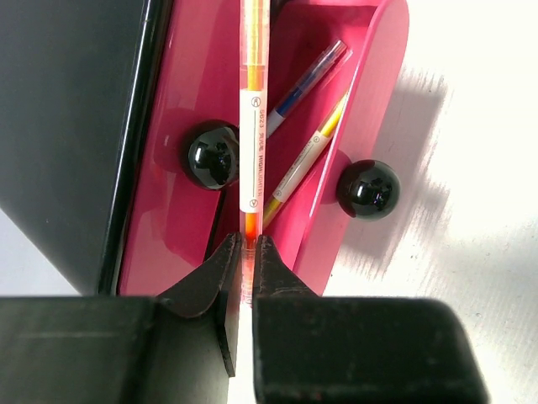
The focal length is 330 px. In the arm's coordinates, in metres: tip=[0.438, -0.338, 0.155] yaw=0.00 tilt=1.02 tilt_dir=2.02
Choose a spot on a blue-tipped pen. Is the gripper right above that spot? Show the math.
Blue-tipped pen: pixel (308, 81)
Going straight down, the gripper lands at: (357, 224)
Error right in the picture ≈ 0.000 m
Error up in the picture ≈ 0.089 m
Picture right, in the arm's axes = (cos(yaw), sin(yaw)) = (cos(0.00), sin(0.00)) = (1.000, 0.000)
Picture up, in the arm's axes = (-sin(yaw), cos(yaw)) = (0.000, 1.000)
Move = error right × picture right + error up × picture up = 0.000 × (1.000, 0.000) + 0.089 × (0.000, 1.000) = (0.000, 0.089) m
New position = tip + move = (0.438, -0.338) + (0.000, 0.089) = (0.438, -0.249) m
Distance to move = √(0.000² + 0.089²) = 0.089 m
Lined up (within 0.02 m)? 0.089 ≥ 0.02, so no
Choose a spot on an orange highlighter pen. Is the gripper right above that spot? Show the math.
Orange highlighter pen: pixel (252, 144)
Going straight down, the gripper lands at: (357, 224)
Error right in the picture ≈ 0.021 m (measured parallel to the ground, though from here the point appears left of the landing spot)
Error up in the picture ≈ 0.038 m
Picture right, in the arm's axes = (cos(yaw), sin(yaw)) = (cos(0.00), sin(0.00)) = (1.000, 0.000)
Picture up, in the arm's axes = (-sin(yaw), cos(yaw)) = (0.000, 1.000)
Move = error right × picture right + error up × picture up = 0.021 × (1.000, 0.000) + 0.038 × (0.000, 1.000) = (0.021, 0.038) m
New position = tip + move = (0.438, -0.338) + (0.021, 0.038) = (0.459, -0.300) m
Distance to move = √(0.021² + 0.038²) = 0.043 m
Lined up (within 0.02 m)? 0.043 ≥ 0.02, so no
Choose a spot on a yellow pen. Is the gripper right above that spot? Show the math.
Yellow pen: pixel (308, 160)
Going straight down, the gripper lands at: (357, 224)
Error right in the picture ≈ 0.000 m
Error up in the picture ≈ 0.043 m
Picture right, in the arm's axes = (cos(yaw), sin(yaw)) = (cos(0.00), sin(0.00)) = (1.000, 0.000)
Picture up, in the arm's axes = (-sin(yaw), cos(yaw)) = (0.000, 1.000)
Move = error right × picture right + error up × picture up = 0.000 × (1.000, 0.000) + 0.043 × (0.000, 1.000) = (0.000, 0.043) m
New position = tip + move = (0.438, -0.338) + (0.000, 0.043) = (0.438, -0.295) m
Distance to move = √(0.000² + 0.043²) = 0.043 m
Lined up (within 0.02 m)? 0.043 ≥ 0.02, so no
